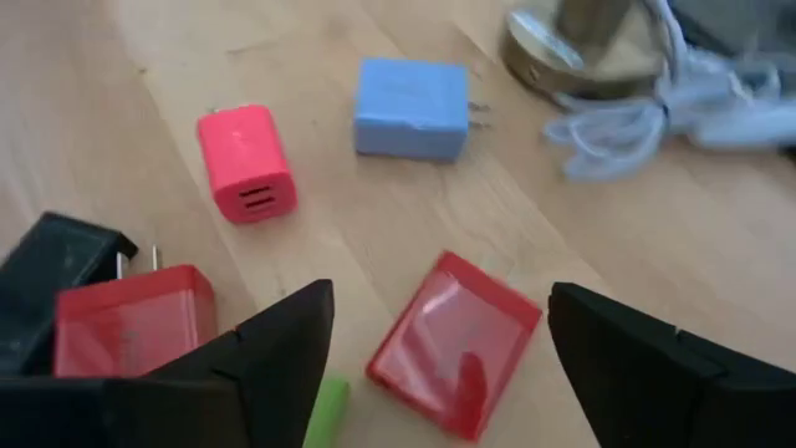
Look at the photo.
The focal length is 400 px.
Quick one: fingertip distance to the green block at (332, 392), in centimeters? Round it. 6
What's the image-vertical offset of the red block at (443, 362) from the gripper's line in the wrist camera, in centimeters? Round it. down by 4
is it lined up with the red plug adapter at (253, 187) within 3 centimeters or not nope
how much further does the gripper need to advance to be level with the red plug adapter at (253, 187)
Report lengths in centimeters. Round it. 6
